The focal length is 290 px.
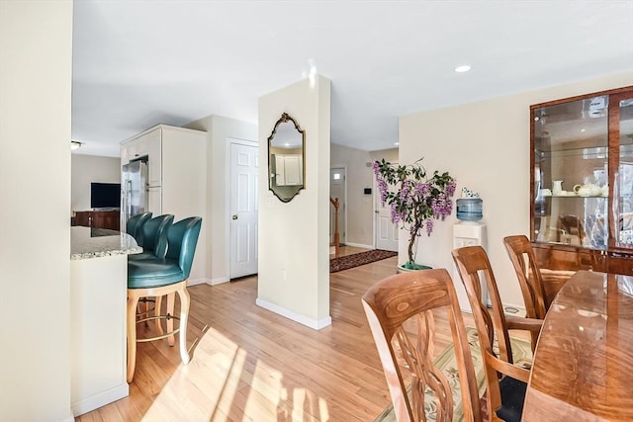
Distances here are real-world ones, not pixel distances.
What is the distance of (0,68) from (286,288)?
248cm

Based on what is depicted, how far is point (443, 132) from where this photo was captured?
3.56 meters

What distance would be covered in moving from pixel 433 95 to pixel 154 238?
10.4 feet

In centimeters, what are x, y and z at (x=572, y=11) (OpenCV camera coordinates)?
(152, -119, 175)

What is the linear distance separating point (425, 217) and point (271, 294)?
1.96m

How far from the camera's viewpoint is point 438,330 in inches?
104

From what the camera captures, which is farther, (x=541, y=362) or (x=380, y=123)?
(x=380, y=123)

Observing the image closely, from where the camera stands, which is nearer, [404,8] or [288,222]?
[404,8]

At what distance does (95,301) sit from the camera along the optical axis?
166 centimetres

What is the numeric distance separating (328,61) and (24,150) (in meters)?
2.02

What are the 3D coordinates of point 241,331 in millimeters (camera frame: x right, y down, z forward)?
(-671, 1084, 2643)

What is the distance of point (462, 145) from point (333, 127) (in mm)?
1992

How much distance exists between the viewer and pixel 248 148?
447cm

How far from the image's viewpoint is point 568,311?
1090 mm

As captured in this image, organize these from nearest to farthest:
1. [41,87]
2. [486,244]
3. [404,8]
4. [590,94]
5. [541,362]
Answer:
[541,362] < [41,87] < [404,8] < [590,94] < [486,244]

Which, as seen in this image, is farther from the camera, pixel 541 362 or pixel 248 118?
pixel 248 118

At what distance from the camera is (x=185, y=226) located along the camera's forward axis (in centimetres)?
214

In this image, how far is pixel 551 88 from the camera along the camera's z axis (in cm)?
288

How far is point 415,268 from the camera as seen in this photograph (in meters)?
3.44

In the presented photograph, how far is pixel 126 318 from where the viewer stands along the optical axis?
5.96ft

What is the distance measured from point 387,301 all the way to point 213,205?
389 cm

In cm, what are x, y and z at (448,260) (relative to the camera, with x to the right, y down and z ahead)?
(158, 59, 352)

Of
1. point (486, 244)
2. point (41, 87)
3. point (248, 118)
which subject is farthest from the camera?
point (248, 118)
